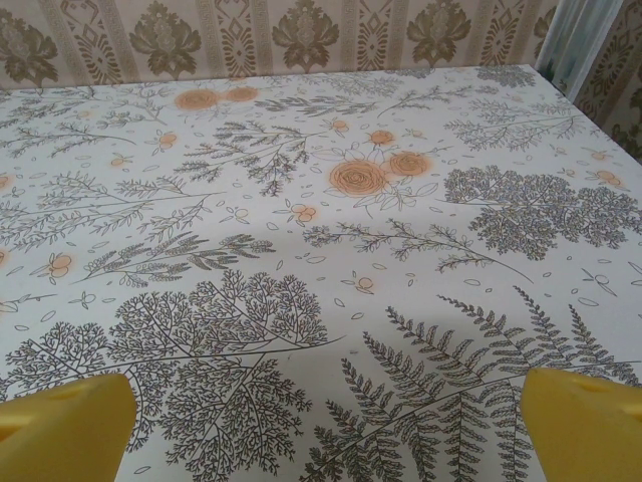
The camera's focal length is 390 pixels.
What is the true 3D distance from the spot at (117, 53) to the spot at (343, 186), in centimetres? Roughly 29.9 centimetres
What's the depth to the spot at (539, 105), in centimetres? Roughly 35.2 centimetres
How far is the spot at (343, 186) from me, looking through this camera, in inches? Roughly 10.7 inches
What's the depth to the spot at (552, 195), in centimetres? Roughly 26.7 centimetres
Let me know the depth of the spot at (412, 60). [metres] Roughly 0.437 metres
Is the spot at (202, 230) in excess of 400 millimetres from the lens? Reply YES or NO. NO
